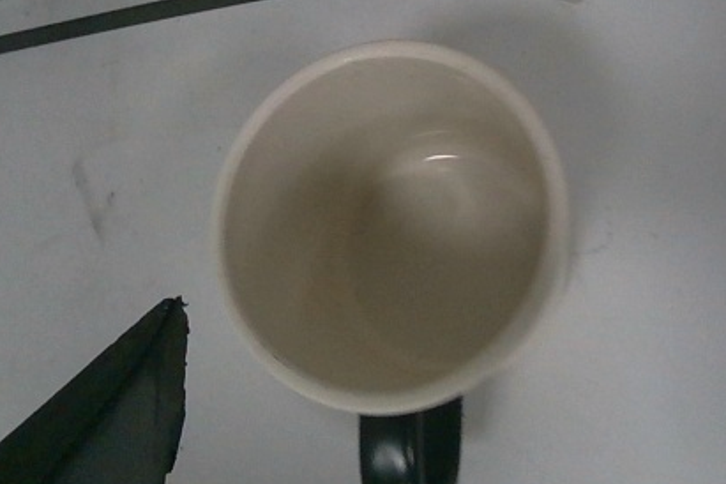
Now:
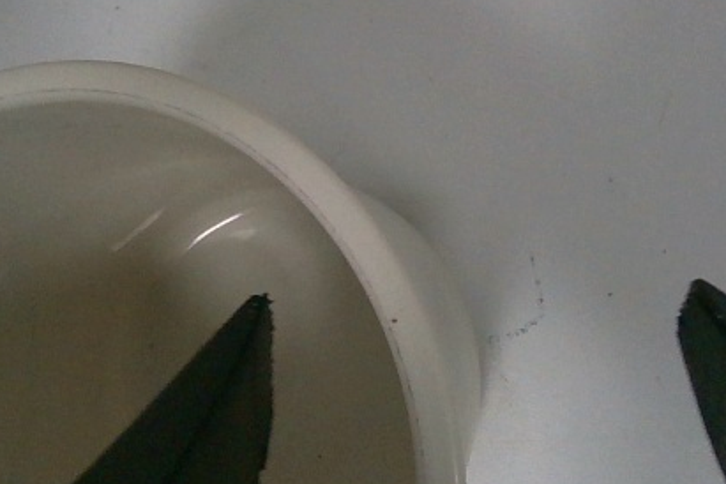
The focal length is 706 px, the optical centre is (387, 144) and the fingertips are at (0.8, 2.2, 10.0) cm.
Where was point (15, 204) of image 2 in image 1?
[335, 117]
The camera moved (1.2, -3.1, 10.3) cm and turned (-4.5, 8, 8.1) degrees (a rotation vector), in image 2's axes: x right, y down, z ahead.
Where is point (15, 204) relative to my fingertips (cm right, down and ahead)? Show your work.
In image 1: (335, 117)
Lens distortion: small
With the camera's turn undone = (335, 117) rotated by (4.5, -8, -8.1) degrees = (226, 75)
Shift in x = 226 − 15 = 211 px
Pixels from centre = 226 − 387 = -161 px
Depth = (focal length × move right − pixels from centre × move ahead) ÷ shift = (706 × 1.2 − (-161) × 10.3) ÷ 211 = (847.2 − (-1658.3)) ÷ 211 = 2505.5 ÷ 211 = 11.9 cm
Right of the camera = (x − centre x) × depth ÷ focal length = (15 − 387) × 11.9 ÷ 706 = -6.3 cm
Down from the camera = (y − centre y) × depth ÷ focal length = (204 − 144) × 11.9 ÷ 706 = 1.0 cm
From the fingertips = (right, down, depth) − fingertips = (-6.3, 1.0, 11.9) − (0.8, 2.2, 10.0) = (-7.1, -1.2, 1.9) cm
Between the fingers? no
